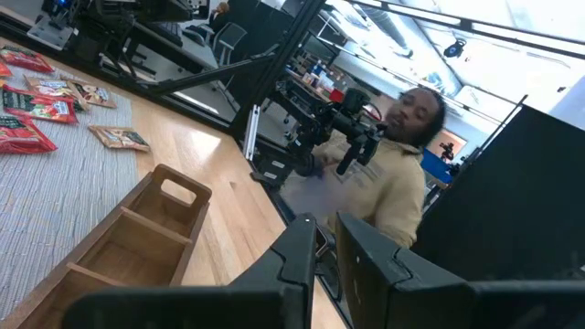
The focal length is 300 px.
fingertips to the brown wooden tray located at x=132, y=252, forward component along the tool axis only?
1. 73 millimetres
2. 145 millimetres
2
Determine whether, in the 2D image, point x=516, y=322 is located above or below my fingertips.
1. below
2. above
1
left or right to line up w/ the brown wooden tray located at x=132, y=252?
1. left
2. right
1
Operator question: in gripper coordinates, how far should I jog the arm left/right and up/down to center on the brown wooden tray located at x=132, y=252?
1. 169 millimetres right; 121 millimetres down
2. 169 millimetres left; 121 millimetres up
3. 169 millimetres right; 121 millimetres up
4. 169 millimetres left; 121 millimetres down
4
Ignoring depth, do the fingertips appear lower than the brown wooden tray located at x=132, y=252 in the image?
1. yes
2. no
2
